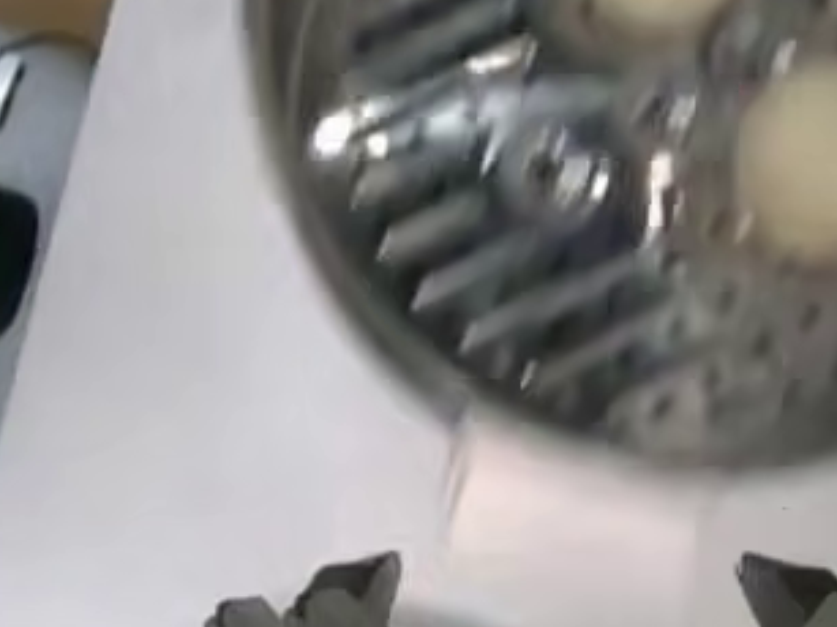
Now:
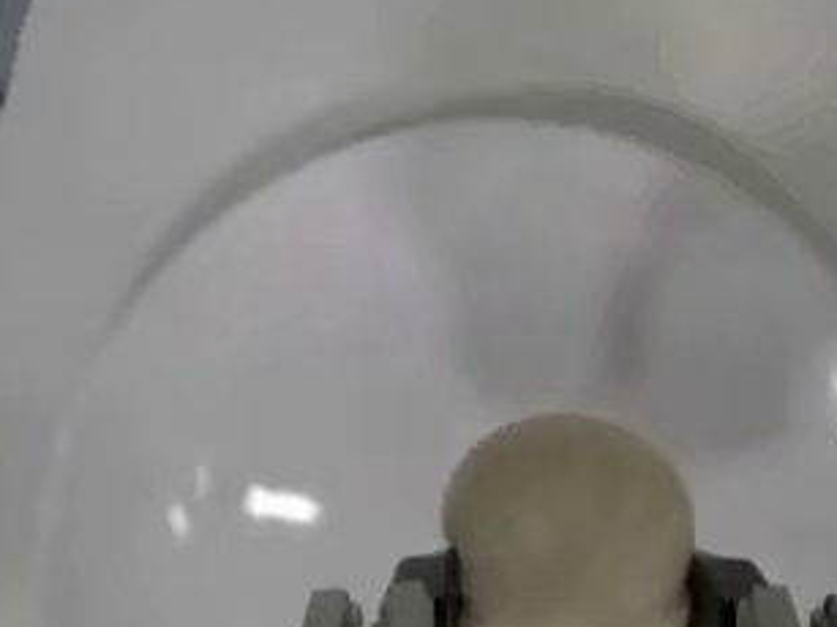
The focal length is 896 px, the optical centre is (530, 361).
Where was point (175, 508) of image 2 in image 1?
out of view
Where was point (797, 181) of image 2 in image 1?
[539, 610]
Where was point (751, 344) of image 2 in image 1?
out of view
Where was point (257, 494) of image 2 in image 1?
out of view
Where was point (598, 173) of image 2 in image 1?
out of view
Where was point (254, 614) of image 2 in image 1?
out of view
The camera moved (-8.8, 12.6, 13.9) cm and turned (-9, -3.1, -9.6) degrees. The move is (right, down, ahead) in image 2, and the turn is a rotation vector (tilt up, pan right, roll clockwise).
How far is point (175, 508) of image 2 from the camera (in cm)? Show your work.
Match in image 1: out of view, so can't triangulate
Depth ≈ 32.4 cm
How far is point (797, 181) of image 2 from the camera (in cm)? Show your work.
Match in image 1: (539, 610)
Lens distortion: small
Corrected for the turn = (539, 610) rotated by (9, 3.1, 9.6) degrees = (558, 466)
Parallax in y = 466 − 181 = 285 px
Pixels from centre = 466 − 361 = 105 px
Depth = (focal length × move down − pixels from centre × move ahead) / parallax = (896 × 12.6 − 105 × 13.9) / 285 = (11289.6 − 1459.5) / 285 = 9830.1 / 285 = 34.5 cm
